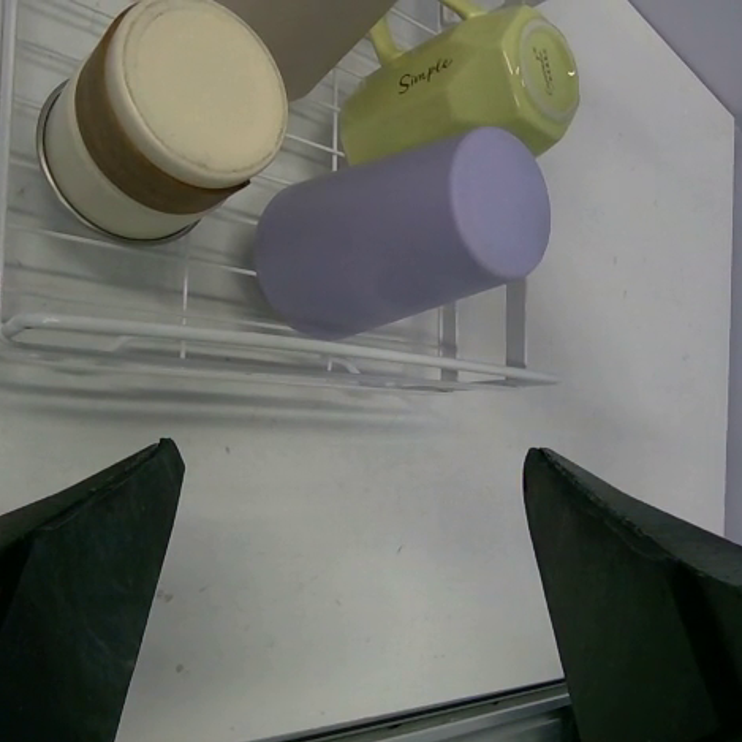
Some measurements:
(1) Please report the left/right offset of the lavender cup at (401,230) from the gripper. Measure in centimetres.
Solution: 1.5 cm to the right
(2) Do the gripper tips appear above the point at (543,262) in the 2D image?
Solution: no
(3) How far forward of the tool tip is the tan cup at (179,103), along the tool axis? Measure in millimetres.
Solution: roughly 120 mm
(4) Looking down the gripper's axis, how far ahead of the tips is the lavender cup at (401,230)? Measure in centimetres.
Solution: roughly 12.1 cm
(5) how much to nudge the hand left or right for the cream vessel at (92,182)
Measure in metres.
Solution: 0.104 m to the left
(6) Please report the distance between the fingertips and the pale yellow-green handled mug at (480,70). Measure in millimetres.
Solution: roughly 214 mm
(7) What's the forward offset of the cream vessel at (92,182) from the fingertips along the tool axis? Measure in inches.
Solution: roughly 5.0 in
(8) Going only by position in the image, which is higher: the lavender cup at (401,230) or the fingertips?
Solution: the lavender cup at (401,230)
